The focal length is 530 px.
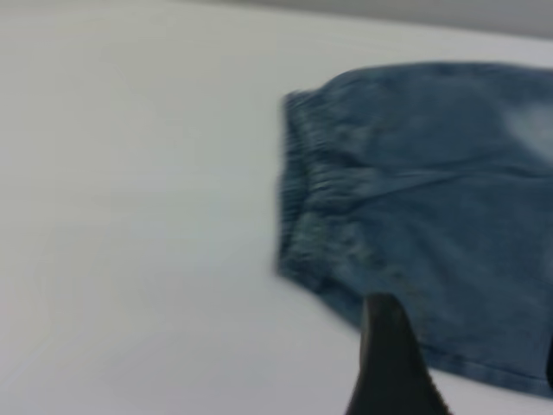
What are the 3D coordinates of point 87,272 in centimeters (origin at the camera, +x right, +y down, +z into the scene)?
(-17.0, 5.2, 46.6)

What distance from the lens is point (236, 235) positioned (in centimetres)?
49.7

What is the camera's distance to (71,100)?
0.571m

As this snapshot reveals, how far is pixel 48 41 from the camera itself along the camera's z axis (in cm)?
61.8

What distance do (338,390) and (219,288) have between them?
13.2cm

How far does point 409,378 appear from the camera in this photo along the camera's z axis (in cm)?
9.0

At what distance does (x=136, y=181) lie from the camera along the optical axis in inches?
20.51

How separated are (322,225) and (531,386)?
368mm

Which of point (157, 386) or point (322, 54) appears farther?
point (322, 54)

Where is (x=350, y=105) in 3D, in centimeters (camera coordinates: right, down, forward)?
(7.4, -11.7, 57.5)

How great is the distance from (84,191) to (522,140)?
45.3cm

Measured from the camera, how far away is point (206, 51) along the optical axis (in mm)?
631

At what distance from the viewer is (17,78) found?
58.3 centimetres

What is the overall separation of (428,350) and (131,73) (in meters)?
0.429

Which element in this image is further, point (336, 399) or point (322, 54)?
point (322, 54)

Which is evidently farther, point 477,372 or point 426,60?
point 426,60

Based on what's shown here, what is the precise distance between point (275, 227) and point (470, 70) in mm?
313

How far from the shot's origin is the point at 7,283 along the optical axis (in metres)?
0.452

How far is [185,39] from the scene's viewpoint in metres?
0.639

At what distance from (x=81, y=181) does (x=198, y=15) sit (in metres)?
0.276

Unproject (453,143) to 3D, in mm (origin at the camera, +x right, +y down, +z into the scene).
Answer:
(179, -74, 557)
